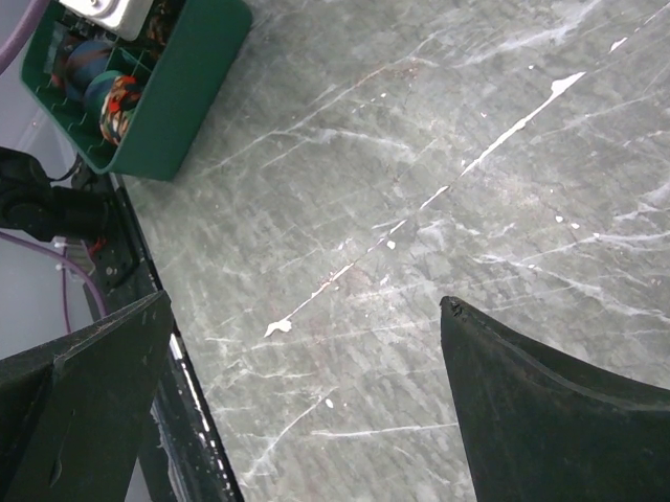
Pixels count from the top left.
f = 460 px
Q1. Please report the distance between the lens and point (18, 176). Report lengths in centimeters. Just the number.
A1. 46.9

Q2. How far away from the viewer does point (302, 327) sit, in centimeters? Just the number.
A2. 40.7

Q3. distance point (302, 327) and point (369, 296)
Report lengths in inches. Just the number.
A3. 2.9

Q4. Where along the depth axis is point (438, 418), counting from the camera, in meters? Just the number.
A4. 0.333

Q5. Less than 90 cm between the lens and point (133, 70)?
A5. yes

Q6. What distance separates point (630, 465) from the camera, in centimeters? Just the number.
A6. 5.9

